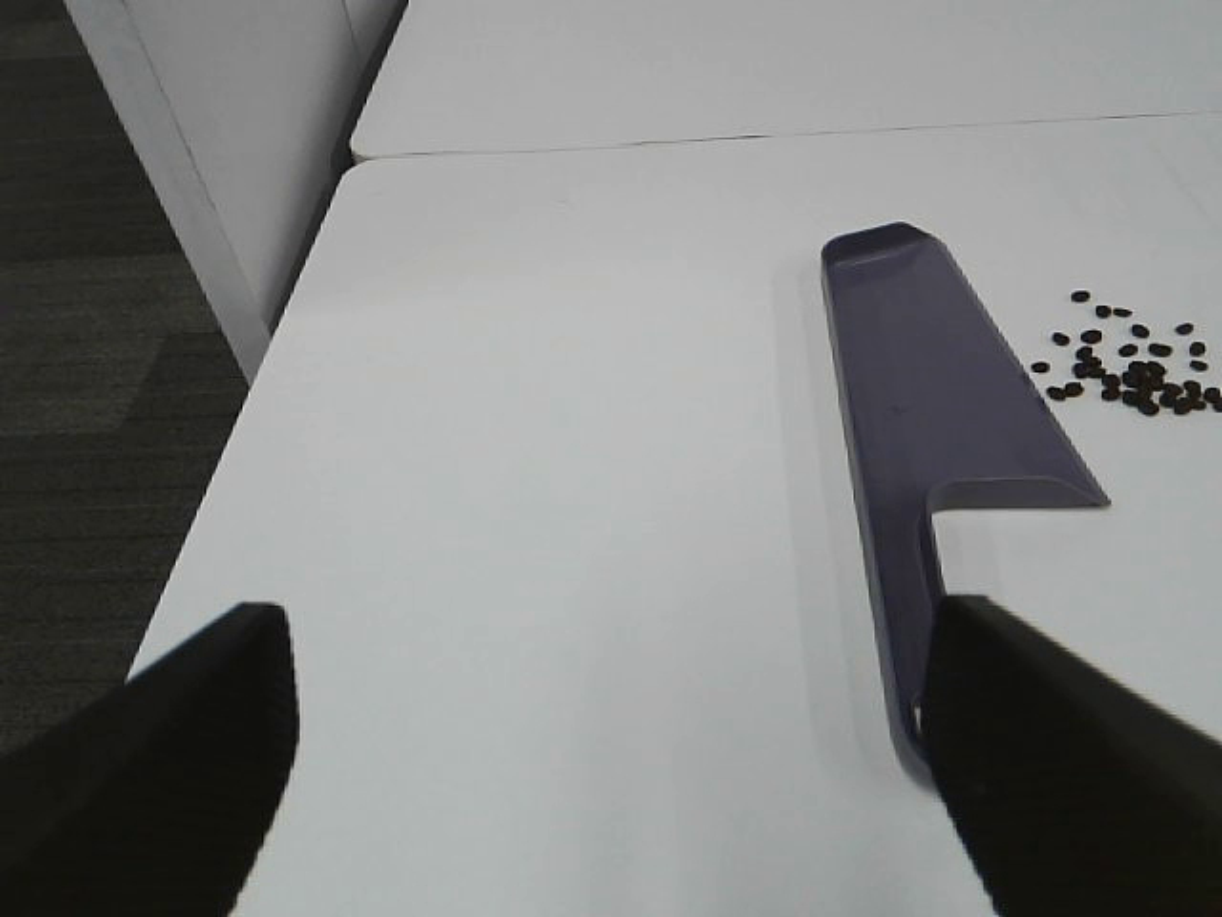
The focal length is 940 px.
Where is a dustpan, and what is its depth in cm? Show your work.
Pixel: (936, 409)
Endpoints: (858, 511), (1092, 475)
Size in pixels = sqrt((1092 - 858)**2 + (511 - 475)**2) = 237 px
Real size ~ 11.6 cm
Distance from the camera = focal length * real size / size in pixels = 940 * 11.6 / 237 = 46.0 cm
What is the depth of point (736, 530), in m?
0.449
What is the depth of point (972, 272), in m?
0.569
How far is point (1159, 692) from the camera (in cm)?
37.7
